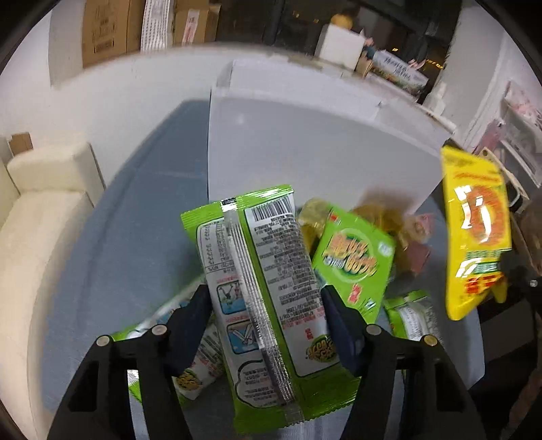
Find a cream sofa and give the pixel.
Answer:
[37, 216]

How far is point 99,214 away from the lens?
0.580 ft

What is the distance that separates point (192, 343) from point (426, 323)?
0.218m

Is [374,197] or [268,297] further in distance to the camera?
[374,197]

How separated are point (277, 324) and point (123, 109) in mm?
646

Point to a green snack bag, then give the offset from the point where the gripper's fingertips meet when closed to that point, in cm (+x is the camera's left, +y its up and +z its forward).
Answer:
(268, 288), offset (-0.1, 0.5, -1.9)

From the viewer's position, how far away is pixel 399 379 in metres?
0.133

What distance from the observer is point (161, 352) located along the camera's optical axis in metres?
0.067

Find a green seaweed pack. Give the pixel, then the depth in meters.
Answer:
(352,257), 0.155 meters

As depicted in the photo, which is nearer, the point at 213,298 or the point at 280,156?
the point at 213,298

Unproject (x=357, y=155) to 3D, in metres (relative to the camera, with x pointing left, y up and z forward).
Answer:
(-0.083, 0.072, 0.169)

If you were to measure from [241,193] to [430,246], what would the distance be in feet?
0.941

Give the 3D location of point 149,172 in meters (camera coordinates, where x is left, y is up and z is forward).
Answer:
(0.148, 0.077, 0.225)

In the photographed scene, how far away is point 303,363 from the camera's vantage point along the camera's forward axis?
9.4 cm

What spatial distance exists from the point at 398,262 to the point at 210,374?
21.5 centimetres

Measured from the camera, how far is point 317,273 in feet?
0.474

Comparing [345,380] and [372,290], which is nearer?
[345,380]

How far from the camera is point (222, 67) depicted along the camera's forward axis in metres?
0.360

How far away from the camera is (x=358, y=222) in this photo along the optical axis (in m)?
0.169

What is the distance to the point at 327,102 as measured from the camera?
298 millimetres
